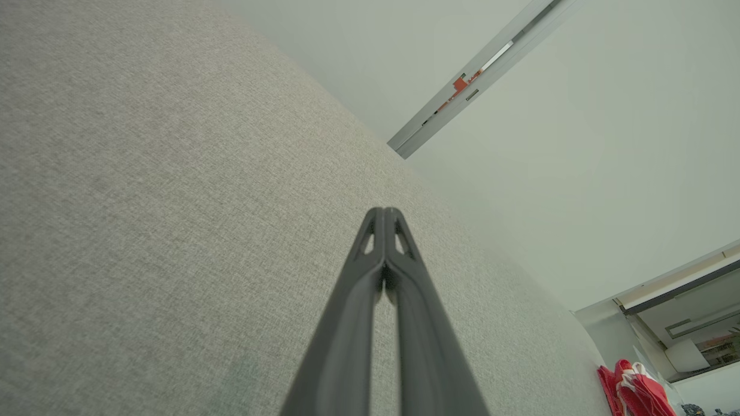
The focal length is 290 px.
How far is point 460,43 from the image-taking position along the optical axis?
63.2 centimetres

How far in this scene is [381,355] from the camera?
20.8 cm

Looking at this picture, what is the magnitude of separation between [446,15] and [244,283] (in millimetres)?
667

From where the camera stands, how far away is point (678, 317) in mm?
3627

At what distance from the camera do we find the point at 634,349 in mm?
3128

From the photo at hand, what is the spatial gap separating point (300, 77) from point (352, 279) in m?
0.371

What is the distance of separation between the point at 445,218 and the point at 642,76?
638 millimetres

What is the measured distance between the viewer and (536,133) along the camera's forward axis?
733mm

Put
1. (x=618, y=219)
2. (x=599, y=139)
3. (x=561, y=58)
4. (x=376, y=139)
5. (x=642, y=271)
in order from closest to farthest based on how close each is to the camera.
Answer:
(x=376, y=139), (x=561, y=58), (x=599, y=139), (x=618, y=219), (x=642, y=271)

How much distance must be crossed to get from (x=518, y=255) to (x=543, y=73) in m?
0.590

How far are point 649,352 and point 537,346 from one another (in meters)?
4.785

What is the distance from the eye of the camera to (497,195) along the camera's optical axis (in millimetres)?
857

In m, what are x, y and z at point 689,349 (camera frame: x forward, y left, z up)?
(3.507, -4.121, -1.834)

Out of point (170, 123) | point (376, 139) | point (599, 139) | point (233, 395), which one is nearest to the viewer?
point (233, 395)

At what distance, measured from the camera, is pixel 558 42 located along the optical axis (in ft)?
1.995

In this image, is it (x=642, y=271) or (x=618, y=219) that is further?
(x=642, y=271)

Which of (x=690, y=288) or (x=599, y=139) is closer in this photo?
(x=599, y=139)

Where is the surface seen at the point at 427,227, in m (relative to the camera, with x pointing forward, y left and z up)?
(0.361, -0.071, -0.023)

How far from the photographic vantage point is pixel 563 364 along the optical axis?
0.408 m

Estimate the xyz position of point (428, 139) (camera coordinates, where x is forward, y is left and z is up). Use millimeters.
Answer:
(776, -157, 183)

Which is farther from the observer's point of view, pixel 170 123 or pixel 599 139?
pixel 599 139

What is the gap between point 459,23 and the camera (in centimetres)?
60.8

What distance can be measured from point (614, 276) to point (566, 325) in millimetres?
700
